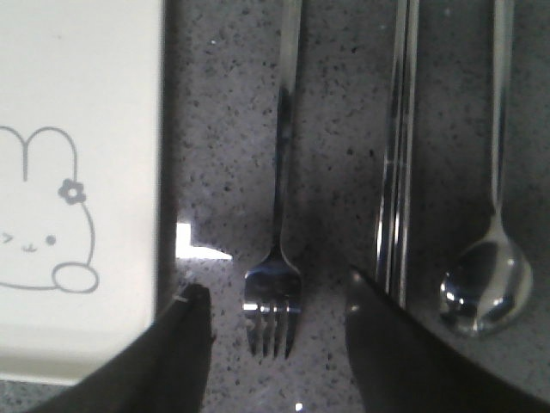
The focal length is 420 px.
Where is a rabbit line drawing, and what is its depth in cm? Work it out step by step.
Pixel: (46, 223)
Edge pixels: (49, 126), (49, 290)
Apparent size = 290 − 126 = 164 px
Real size ≈ 7.2 cm
Depth = focal length × real size ÷ apparent size = 420 × 7.2 ÷ 164 = 18.4 cm
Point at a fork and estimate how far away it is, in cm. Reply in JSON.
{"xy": [271, 309], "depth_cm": 18.0}
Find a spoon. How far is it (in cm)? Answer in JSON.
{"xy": [485, 290], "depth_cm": 17.9}
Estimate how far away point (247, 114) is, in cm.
18.0
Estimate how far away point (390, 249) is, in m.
0.182
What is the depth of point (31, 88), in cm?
18.3
